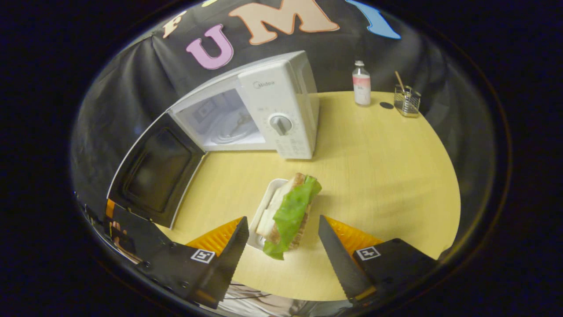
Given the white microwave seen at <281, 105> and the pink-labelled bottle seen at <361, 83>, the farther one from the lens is the pink-labelled bottle.
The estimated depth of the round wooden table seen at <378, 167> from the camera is 10.0 inches.
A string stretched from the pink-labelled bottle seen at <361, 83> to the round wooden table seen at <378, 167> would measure 11.9 inches.
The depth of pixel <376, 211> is 7.9 inches.
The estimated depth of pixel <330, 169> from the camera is 11.6 inches.
